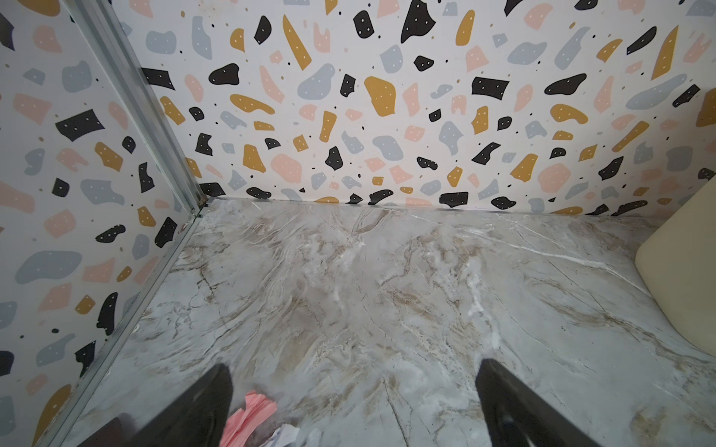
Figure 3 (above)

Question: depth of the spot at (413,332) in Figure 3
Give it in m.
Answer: 0.330

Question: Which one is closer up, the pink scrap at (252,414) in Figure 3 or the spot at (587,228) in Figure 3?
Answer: pink scrap at (252,414) in Figure 3

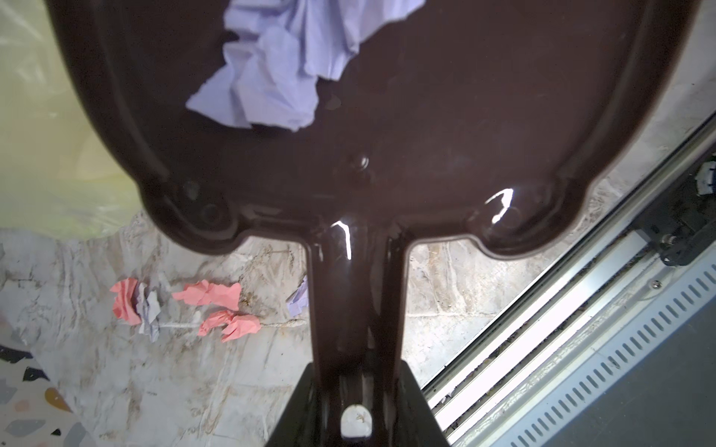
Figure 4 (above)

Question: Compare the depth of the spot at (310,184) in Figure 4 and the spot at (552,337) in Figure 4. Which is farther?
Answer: spot at (552,337) in Figure 4

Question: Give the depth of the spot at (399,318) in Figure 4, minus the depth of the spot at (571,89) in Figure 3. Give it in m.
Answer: -0.295

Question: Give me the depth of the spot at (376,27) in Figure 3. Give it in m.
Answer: 0.328

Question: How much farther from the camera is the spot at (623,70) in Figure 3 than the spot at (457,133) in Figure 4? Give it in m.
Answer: 0.279

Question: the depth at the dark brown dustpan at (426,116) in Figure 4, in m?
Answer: 0.071

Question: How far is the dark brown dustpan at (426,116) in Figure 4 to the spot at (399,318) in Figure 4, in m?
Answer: 0.056

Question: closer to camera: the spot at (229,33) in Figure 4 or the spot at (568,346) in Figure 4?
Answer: spot at (229,33) in Figure 4

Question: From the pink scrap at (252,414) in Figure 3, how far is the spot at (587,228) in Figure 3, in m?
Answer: 0.605

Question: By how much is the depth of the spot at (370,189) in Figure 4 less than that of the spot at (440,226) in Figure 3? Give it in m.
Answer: 0.386

